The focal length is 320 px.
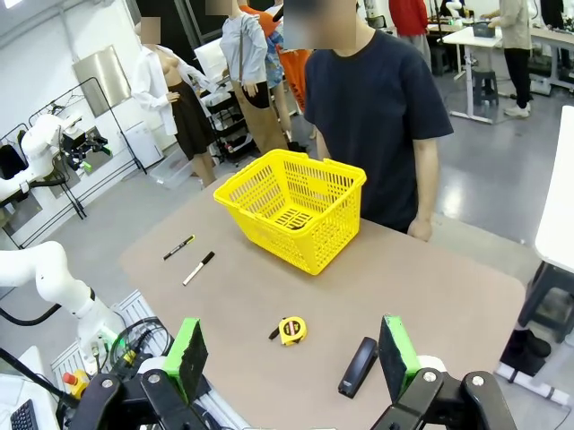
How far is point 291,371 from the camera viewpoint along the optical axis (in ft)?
2.06

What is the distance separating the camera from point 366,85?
0.77 m

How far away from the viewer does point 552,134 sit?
7.927 feet

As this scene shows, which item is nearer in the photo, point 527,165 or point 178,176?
point 527,165

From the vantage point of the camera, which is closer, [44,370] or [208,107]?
[44,370]

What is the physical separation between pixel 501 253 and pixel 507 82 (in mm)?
3220

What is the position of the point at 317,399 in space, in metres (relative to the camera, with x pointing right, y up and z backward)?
(0.058, -0.343, -0.564)

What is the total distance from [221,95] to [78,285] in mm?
2686

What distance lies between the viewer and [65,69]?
3.11 m

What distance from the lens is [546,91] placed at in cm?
297.8

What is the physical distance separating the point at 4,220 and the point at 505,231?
17.346 feet

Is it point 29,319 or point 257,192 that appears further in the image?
point 29,319

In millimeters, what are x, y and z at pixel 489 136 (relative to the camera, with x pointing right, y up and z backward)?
(1960, 839, -2654)

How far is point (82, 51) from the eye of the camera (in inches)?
124.66

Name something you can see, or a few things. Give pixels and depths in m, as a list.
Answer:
- black cap (209, 257): 0.974 m
- yellow basket (293, 208): 1.030 m
- small round yellow-and-black tape measure (290, 329): 0.685 m
- black stapler (359, 365): 0.550 m

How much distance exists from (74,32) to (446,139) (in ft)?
14.87

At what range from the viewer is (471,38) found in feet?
7.98

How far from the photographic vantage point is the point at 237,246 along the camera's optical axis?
38.49 inches
